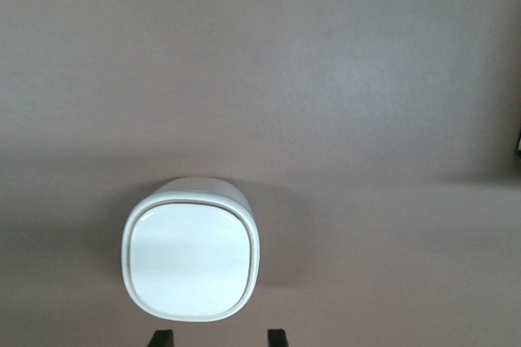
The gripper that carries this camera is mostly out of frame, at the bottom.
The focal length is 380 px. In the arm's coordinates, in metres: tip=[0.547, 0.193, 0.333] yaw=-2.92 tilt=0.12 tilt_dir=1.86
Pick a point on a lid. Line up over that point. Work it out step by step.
Lid: at (189, 261)
Going straight down, the gripper lands at: (235, 214)
Error right in the picture: about -0.046 m
Error up in the picture: about -0.045 m
Picture right, in the arm's axes = (cos(yaw), sin(yaw)) = (cos(-2.92), sin(-2.92)) = (-0.976, -0.220)
Picture up, in the arm's axes = (-sin(yaw), cos(yaw)) = (0.220, -0.976)
Move = error right * picture right + error up * picture up = -0.046 * (-0.976, -0.220) + (-0.045) * (0.220, -0.976) = (0.035, 0.054) m
Goal = tip + move = (0.547, 0.193) + (0.035, 0.054) = (0.582, 0.247) m
Length of the move = sqrt(0.035^2 + 0.054^2) = 0.064 m
Already lined up (within 0.02 m)? 0.064 >= 0.02, so no
